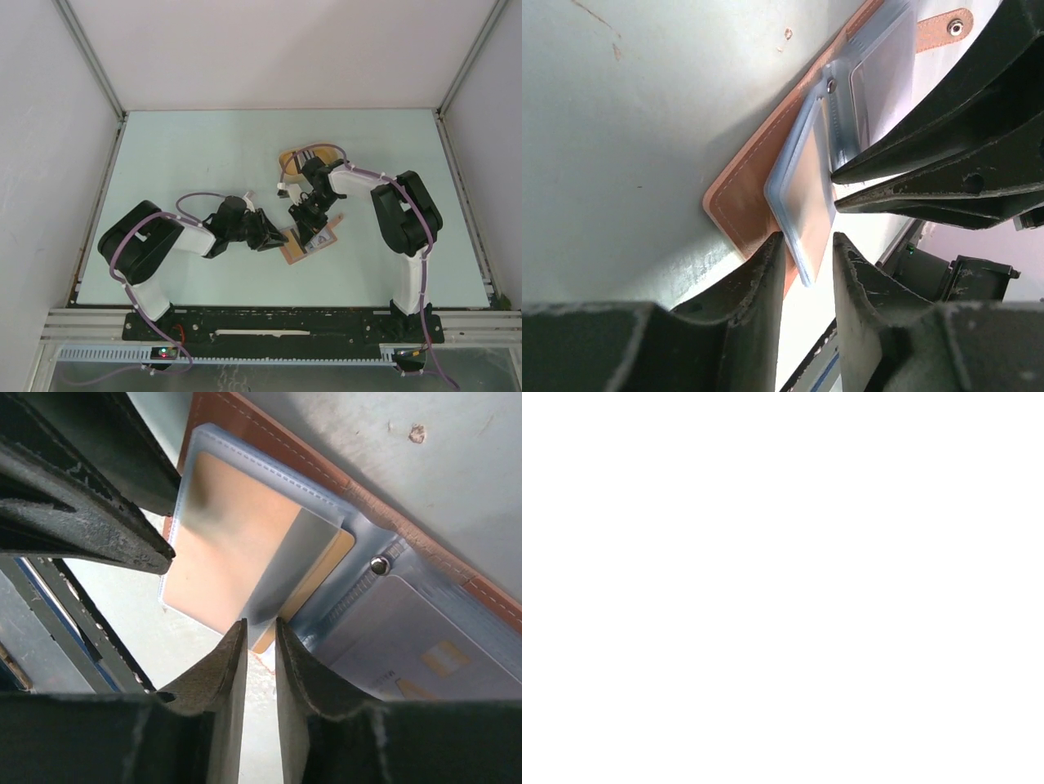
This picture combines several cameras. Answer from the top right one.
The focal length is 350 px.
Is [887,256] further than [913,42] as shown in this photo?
Yes

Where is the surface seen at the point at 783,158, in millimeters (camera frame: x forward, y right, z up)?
(133, 0, 14)

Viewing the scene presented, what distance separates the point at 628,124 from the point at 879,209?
13.1 centimetres

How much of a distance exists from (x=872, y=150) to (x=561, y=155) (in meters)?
0.127

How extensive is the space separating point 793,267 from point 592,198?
0.384 feet

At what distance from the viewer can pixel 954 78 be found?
0.133 meters

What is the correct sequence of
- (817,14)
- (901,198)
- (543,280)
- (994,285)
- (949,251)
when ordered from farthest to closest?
(949,251), (994,285), (901,198), (817,14), (543,280)

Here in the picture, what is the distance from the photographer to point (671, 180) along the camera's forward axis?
10.7cm

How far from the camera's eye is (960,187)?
0.430ft

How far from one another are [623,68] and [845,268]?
76 millimetres

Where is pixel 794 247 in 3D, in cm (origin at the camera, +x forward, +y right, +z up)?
(15.3, 0.5, -2.3)

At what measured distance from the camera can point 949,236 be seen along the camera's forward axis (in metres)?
0.738

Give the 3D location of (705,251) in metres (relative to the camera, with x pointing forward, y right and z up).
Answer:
(0.132, -0.028, -0.020)

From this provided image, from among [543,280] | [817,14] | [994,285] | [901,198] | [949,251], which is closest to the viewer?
[543,280]

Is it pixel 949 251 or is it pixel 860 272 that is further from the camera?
pixel 949 251

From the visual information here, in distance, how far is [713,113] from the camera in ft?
0.367

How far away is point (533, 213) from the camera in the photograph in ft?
0.261

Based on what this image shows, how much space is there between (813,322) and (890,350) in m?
0.241

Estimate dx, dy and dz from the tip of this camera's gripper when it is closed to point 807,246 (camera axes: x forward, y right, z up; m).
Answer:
(0.016, 0.001, -0.006)

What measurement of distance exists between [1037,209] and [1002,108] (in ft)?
0.208

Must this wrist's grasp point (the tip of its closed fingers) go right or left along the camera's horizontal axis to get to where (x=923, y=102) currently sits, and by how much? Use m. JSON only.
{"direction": "right", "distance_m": 0.050}

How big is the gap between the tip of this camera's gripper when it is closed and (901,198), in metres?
0.048

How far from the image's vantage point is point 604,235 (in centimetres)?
9.6

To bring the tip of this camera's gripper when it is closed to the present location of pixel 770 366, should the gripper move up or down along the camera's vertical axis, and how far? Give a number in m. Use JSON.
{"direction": "down", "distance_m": 0.027}

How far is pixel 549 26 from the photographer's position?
70mm

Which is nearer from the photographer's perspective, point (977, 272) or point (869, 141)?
point (869, 141)

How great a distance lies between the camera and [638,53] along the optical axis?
8.6cm
